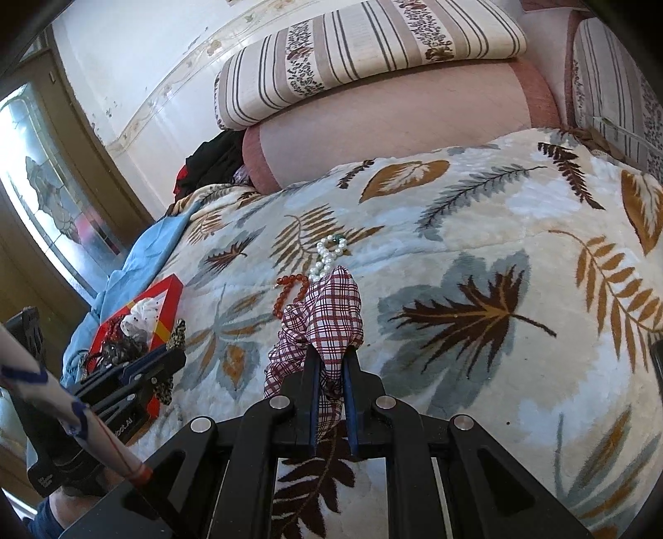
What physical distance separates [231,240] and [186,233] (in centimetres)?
25.8

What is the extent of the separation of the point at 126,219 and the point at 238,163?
2.751 ft

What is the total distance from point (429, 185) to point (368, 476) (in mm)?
348

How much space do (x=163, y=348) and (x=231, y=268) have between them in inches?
7.37

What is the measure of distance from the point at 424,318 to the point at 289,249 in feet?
0.703

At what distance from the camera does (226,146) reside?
0.697 meters

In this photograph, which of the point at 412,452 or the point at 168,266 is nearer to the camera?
the point at 412,452

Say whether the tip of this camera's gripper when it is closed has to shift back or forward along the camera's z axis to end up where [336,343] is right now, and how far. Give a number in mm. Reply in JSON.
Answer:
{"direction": "back", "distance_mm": 21}

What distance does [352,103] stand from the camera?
1.421ft

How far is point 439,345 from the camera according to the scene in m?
0.172

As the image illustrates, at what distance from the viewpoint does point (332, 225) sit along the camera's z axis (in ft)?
1.122

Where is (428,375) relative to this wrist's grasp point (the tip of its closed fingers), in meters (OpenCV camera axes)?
(0.069, 0.026, 0.031)

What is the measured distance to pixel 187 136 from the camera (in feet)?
2.714

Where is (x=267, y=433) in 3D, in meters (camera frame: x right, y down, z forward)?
(-0.017, 0.041, 0.061)

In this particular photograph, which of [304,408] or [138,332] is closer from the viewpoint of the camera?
[304,408]

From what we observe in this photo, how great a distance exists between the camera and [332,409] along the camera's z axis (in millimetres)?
113

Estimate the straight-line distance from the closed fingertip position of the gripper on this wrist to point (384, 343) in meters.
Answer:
0.077

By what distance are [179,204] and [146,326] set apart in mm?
615

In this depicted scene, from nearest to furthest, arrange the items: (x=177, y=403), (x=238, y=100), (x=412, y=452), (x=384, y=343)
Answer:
1. (x=412, y=452)
2. (x=384, y=343)
3. (x=177, y=403)
4. (x=238, y=100)

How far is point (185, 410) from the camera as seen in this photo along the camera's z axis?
21.5cm

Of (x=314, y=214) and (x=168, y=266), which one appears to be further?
(x=168, y=266)

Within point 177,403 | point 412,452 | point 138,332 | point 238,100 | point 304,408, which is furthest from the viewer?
point 238,100

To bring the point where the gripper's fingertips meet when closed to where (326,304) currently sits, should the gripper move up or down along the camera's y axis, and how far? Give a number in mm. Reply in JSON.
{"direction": "up", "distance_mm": 28}

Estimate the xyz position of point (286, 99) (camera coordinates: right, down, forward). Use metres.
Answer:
(-0.088, -0.403, 0.437)

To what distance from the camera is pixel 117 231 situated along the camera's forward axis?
37.54 inches

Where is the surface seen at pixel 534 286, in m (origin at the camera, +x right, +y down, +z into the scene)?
(0.172, 0.000, 0.160)

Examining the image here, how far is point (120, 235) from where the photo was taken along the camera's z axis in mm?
973
